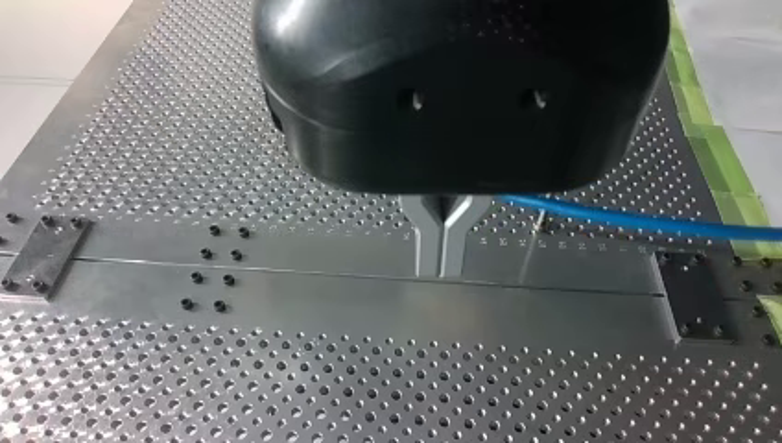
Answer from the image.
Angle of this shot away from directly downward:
42°
